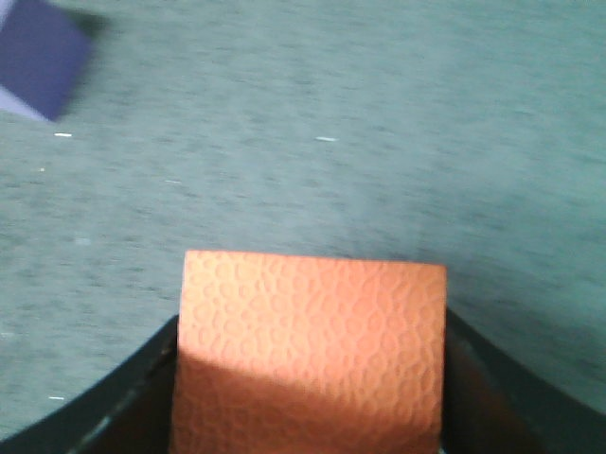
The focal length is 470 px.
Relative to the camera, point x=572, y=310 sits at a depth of 20.6 cm.
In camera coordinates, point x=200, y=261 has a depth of 9.5 cm.
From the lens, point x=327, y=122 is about 25.5 cm away.
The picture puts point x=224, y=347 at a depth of 9.2 cm.
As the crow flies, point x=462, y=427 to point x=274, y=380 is 3.7 cm.
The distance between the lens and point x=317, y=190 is 24.4 cm.
